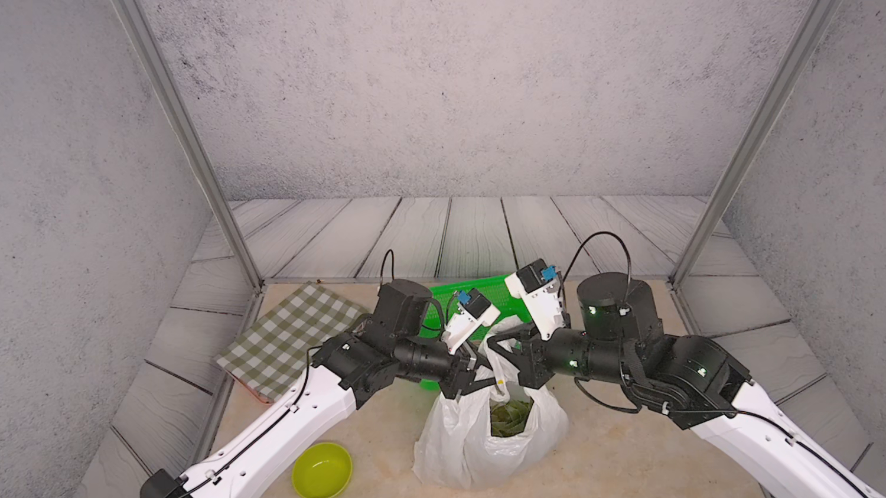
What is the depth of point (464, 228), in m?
1.151
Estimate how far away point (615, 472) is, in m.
0.889
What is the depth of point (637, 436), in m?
0.939
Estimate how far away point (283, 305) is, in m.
1.169
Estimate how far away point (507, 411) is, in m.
0.787
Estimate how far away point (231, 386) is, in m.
1.039
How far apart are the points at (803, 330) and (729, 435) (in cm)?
60.9
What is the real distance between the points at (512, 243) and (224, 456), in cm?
91.0
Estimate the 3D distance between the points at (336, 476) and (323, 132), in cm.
71.0
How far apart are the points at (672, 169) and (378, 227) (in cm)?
70.8
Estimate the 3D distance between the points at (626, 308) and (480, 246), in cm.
78.5
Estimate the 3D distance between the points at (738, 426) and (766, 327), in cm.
68.3
